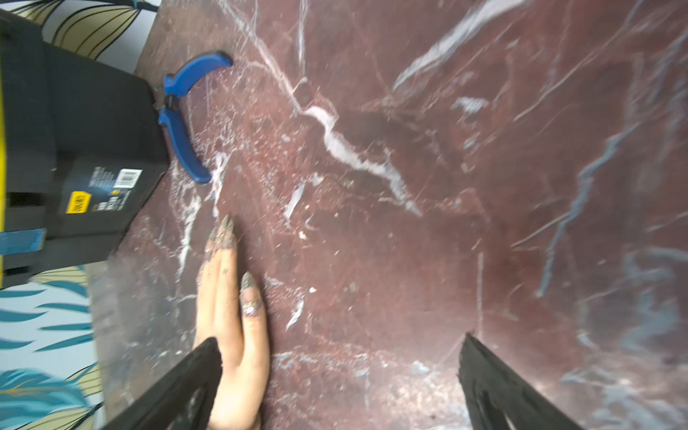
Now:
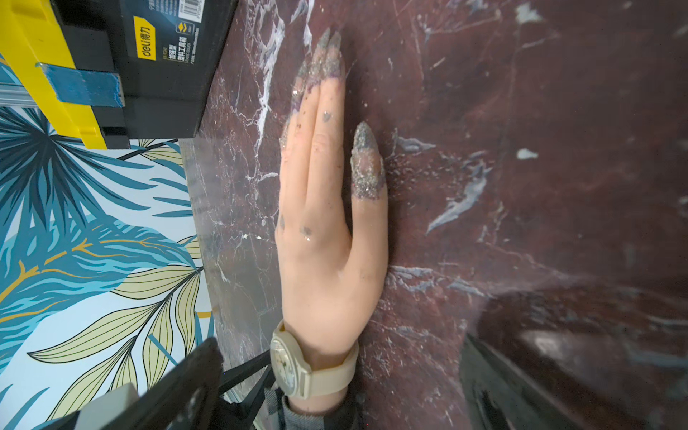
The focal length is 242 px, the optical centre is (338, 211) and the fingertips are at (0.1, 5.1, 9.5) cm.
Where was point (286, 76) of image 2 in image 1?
[202, 230]
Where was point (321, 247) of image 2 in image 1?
[226, 353]
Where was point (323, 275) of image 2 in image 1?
[227, 372]
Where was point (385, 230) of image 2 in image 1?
[265, 333]
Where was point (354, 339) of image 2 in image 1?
[253, 417]
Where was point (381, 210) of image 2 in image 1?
[261, 321]
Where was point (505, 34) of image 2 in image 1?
[298, 240]
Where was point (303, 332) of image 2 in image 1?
[215, 423]
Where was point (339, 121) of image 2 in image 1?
[233, 272]
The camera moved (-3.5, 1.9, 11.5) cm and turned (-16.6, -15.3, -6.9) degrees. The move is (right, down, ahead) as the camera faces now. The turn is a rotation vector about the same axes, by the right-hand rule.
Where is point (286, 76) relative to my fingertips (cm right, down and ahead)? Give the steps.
Match in image 1: (202, 230)
Lens distortion: small, but non-square pixels can throw off triangulation
Estimated depth ≈ 19.0 cm
Right of the camera ≈ -4.0 cm
Down from the camera ≈ -9.9 cm
From the fingertips = (right, down, depth) − fingertips = (-4.0, -9.9, 19.0) − (0.1, 5.1, 9.5) = (-4.1, -15.0, 9.5) cm
Between the fingers? no
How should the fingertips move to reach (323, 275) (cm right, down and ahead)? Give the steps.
Match in image 1: (227, 372)
Lens distortion: small
With the camera's turn undone = (227, 372) rotated by (16.6, 15.3, 6.9) degrees = (296, 269)
Disparity in x = 296 − 323 = -27 px
Pixels from centre = 296 − 338 = -42 px
Depth = (focal length × move right − pixels from centre × move ahead) ÷ disparity = (242 × (-3.5) − (-42) × 11.5) ÷ (-27) = (-847 − (-483)) ÷ (-27) = -364 ÷ (-27) = 13.5 cm
Right of the camera ≈ -0.8 cm
Down from the camera ≈ 3.4 cm
From the fingertips = (right, down, depth) − fingertips = (-0.8, 3.4, 13.5) − (0.1, 5.1, 9.5) = (-0.9, -1.7, 4.0) cm
Between the fingers? no
